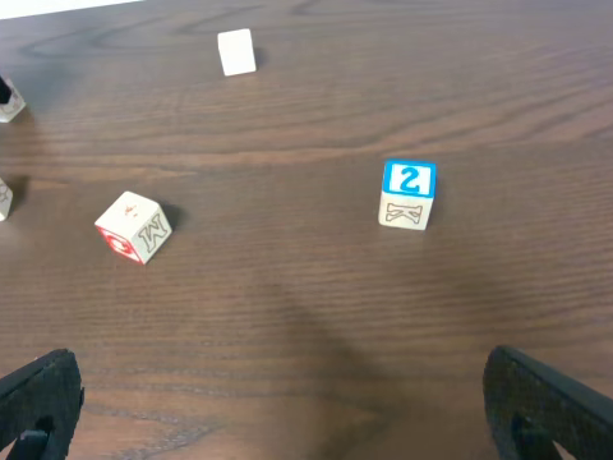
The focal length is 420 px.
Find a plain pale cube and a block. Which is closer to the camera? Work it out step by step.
Plain pale cube: pixel (235, 45), depth ≈ 38.6 cm
Block: pixel (133, 224), depth ≈ 25.2 cm
Comparison: 25.2 < 38.6
Closer to the camera: block
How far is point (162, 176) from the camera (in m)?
0.320
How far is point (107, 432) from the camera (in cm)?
20.5
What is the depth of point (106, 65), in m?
0.445
